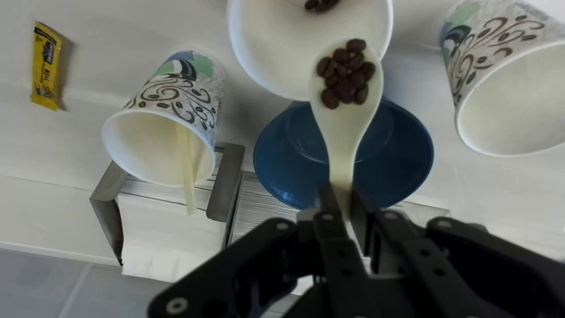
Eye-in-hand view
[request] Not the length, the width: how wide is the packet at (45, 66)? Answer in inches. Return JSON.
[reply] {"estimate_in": 1.1}
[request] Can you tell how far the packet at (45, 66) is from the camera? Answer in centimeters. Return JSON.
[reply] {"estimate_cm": 32.8}
